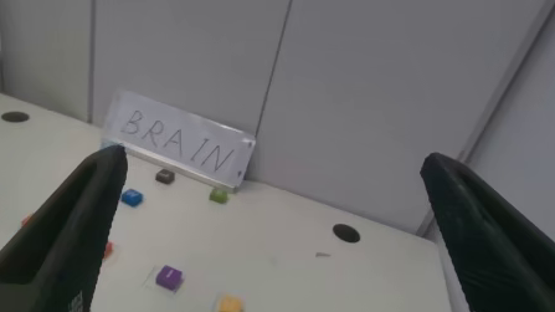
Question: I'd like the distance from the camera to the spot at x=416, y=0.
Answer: 73.4 centimetres

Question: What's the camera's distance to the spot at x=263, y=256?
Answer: 71.0 centimetres

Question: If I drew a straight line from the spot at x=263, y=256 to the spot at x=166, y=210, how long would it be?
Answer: 20.5 centimetres

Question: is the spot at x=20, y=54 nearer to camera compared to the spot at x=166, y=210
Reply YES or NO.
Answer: NO

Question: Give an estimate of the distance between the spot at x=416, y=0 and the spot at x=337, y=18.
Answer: 13.6 centimetres

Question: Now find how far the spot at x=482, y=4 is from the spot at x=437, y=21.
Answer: 7.1 centimetres

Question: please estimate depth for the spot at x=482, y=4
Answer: 72.1 centimetres

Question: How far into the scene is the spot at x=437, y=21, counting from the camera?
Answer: 74.1 centimetres

